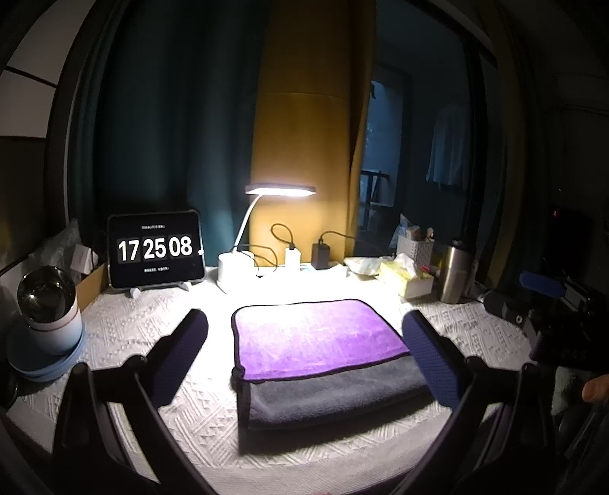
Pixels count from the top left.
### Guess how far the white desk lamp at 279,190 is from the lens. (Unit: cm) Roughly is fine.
Estimated at 42 cm.

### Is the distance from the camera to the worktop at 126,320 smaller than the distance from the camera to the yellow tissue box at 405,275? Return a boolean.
True

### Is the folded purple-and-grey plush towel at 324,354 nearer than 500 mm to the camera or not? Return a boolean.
True

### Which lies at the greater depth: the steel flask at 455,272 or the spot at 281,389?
The steel flask at 455,272 is further away.

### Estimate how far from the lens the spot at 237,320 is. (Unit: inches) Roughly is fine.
Around 16 in.

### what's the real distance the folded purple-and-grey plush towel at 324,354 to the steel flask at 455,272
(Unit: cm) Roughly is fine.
It comes to 38 cm.

